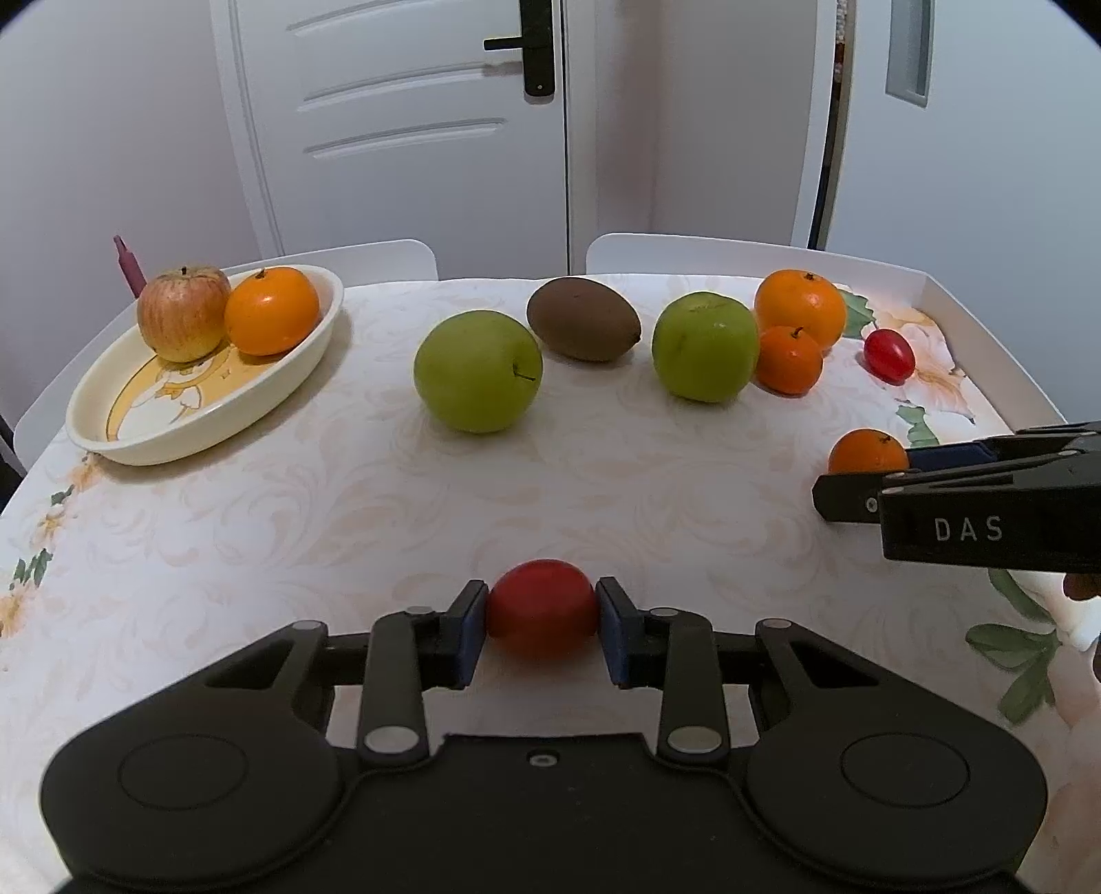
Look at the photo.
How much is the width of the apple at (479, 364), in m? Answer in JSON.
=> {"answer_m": 0.053}
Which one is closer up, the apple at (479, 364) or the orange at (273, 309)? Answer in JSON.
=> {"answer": "apple"}
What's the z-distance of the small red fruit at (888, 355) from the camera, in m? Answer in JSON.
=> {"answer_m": 0.251}
